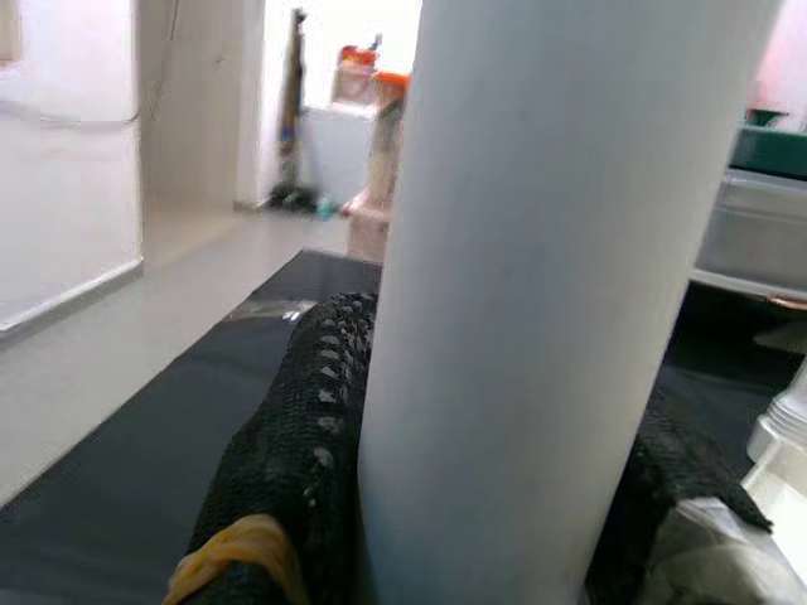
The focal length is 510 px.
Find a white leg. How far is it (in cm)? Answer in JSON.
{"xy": [555, 253], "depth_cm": 4.9}
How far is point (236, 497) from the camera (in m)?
0.054
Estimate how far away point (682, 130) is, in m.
0.049
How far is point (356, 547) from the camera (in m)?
0.061
